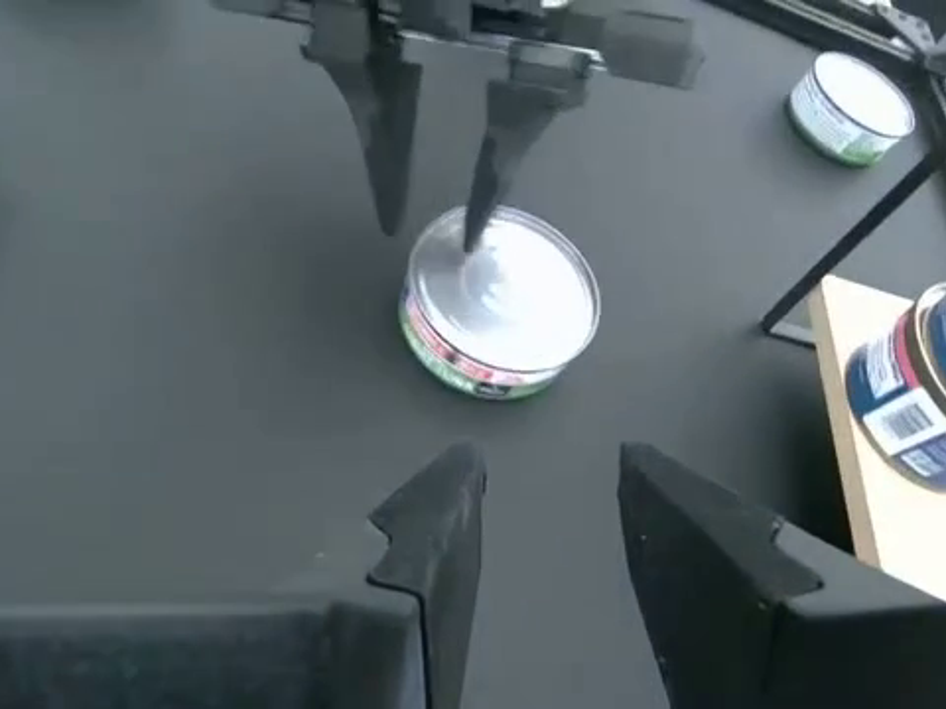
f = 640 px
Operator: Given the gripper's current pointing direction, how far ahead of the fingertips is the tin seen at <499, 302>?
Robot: 16.2 centimeters
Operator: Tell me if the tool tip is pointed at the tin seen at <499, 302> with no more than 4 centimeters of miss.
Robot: yes
